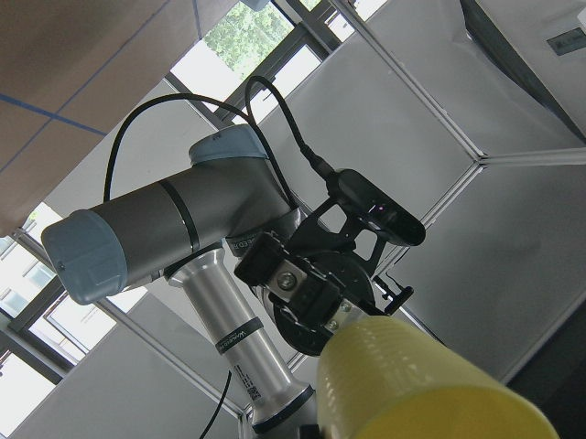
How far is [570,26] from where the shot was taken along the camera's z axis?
2.30 meters

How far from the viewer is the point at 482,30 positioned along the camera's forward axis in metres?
2.82

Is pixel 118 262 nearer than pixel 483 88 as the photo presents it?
Yes

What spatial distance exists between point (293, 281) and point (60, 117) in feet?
2.64

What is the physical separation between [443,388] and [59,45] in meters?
0.75

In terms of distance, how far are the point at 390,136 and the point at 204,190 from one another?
2419mm

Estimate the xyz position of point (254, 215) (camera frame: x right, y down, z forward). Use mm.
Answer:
(-43, -7, 467)

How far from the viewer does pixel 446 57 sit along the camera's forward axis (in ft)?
9.34

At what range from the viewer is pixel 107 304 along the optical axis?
126.0 centimetres

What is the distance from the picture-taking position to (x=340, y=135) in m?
2.67

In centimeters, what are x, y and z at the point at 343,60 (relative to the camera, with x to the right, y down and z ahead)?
(31.3, -100.3, 264.7)

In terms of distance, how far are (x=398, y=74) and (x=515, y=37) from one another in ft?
6.20

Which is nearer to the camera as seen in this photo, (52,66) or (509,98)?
(52,66)

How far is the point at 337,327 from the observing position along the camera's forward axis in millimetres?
281

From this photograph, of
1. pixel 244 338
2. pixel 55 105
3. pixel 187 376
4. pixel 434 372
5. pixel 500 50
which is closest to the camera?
pixel 434 372

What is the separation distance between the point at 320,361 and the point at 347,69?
105.49 inches

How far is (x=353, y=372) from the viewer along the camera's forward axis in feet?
0.52

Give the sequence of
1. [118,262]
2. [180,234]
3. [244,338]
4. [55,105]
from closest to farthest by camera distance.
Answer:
[118,262]
[180,234]
[244,338]
[55,105]

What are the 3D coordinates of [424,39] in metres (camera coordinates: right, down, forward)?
(0.865, -1.206, 2.811)

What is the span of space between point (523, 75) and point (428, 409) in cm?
330.7

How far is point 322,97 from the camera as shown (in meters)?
2.65

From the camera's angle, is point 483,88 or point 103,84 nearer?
point 103,84

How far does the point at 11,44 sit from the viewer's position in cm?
56.9
